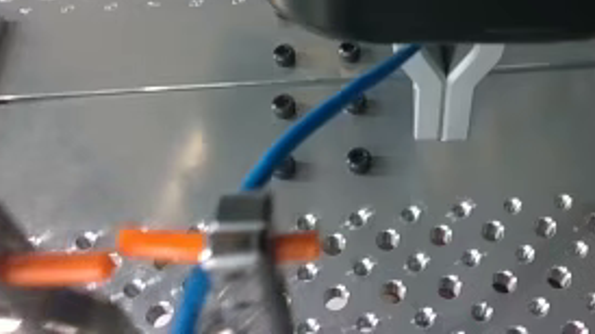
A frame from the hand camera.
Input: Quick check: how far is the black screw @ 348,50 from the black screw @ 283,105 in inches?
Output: 1.7
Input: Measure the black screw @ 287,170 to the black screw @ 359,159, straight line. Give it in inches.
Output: 1.1
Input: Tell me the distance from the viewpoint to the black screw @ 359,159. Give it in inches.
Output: 10.5
